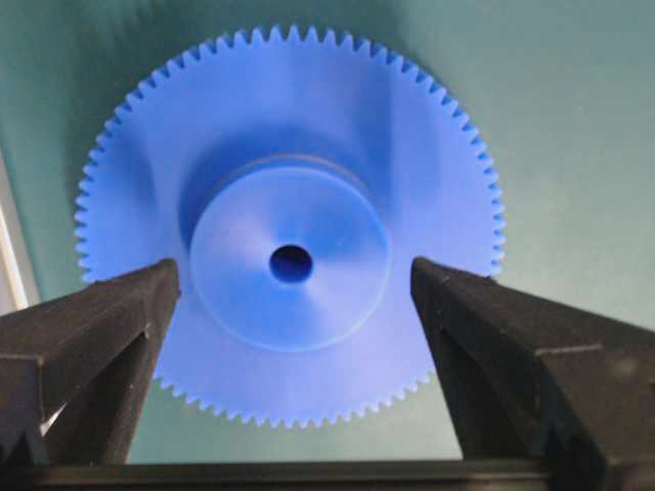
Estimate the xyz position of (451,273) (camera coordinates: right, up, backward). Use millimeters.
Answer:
(30, -7, -144)

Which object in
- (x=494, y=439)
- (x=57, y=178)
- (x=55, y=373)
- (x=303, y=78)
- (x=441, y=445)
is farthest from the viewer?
(x=441, y=445)

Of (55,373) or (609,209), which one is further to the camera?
(609,209)

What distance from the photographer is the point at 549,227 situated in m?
0.21

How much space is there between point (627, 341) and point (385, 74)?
0.355 ft

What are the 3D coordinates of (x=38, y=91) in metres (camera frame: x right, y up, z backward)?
(-0.084, 0.045, -0.195)

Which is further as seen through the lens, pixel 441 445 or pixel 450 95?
pixel 441 445

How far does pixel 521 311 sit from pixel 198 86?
0.369ft

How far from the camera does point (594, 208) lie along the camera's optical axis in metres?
0.21

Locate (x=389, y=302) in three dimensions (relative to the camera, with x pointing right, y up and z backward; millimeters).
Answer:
(23, -19, -207)

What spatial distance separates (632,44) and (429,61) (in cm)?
6.1

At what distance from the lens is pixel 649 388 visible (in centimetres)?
8.9

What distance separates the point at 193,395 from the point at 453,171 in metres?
0.11

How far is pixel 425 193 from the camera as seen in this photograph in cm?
19.5

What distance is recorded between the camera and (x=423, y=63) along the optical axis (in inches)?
7.65

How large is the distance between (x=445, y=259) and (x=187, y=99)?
9.1cm

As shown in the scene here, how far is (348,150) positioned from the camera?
19.0cm

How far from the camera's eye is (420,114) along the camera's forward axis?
0.615 feet

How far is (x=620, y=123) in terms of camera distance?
20.2 cm

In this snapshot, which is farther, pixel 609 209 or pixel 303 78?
pixel 609 209

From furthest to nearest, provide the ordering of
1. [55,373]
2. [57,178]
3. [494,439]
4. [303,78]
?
[57,178]
[303,78]
[494,439]
[55,373]

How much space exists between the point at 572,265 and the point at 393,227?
6.8 centimetres

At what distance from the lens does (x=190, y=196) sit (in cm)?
19.4
